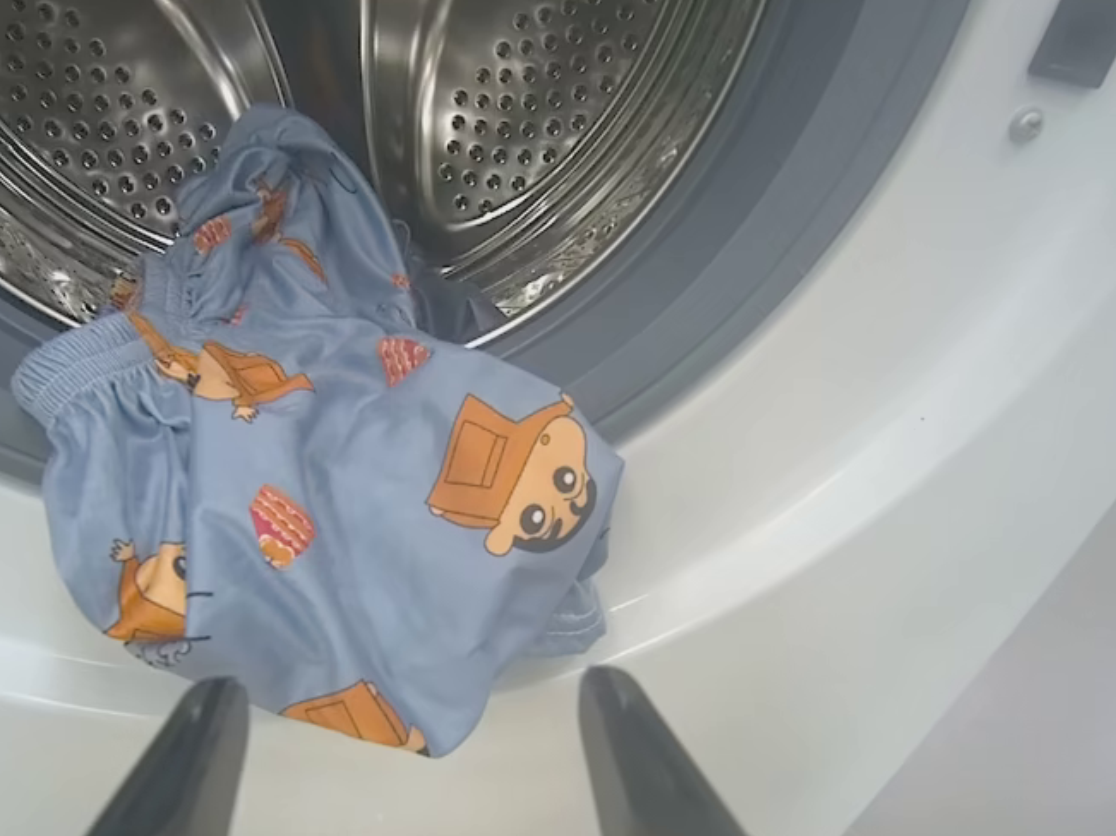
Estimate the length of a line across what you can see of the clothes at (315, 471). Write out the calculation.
True size ≈ 12.5 cm
Endpoints: (126, 645), (457, 342)
Size in pixels = √((457 − 126)² + (645 − 342)²) = 449 px
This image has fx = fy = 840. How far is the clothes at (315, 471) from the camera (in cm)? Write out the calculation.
Depth = focal length × true size / size in pixels = 840 × 12.5 / 449 = 23.4 cm
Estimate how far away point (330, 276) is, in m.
0.306
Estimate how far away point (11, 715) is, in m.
0.272
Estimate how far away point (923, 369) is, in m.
0.237
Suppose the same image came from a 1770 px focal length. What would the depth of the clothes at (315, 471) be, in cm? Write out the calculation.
Depth = focal length × true size / size in pixels = 1770 × 12.5 / 449 = 49.3 cm
